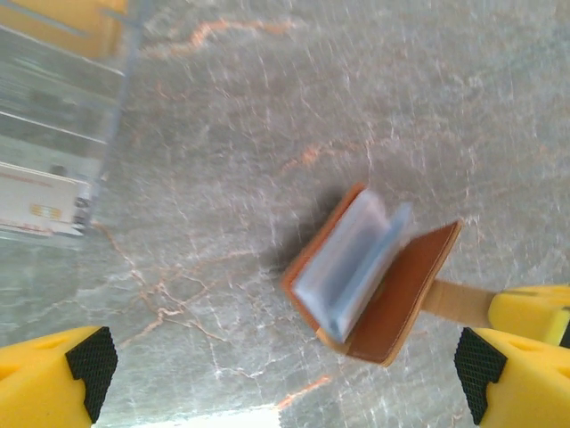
Between the card holder near 370,273 and the spot at pixel 64,174, the one more in the foreground is the spot at pixel 64,174.
The segment joining the card holder near 370,273 and the spot at pixel 201,129 has a length of 15.2 cm.
From the look of it, the spot at pixel 201,129 is 23.0 cm from the camera.
Looking through the camera, the spot at pixel 416,104 is about 33.6 cm away.
The estimated depth of the spot at pixel 478,128 from the camera is 38.4 cm.
Looking through the camera, the spot at pixel 333,29 is about 29.4 cm away.
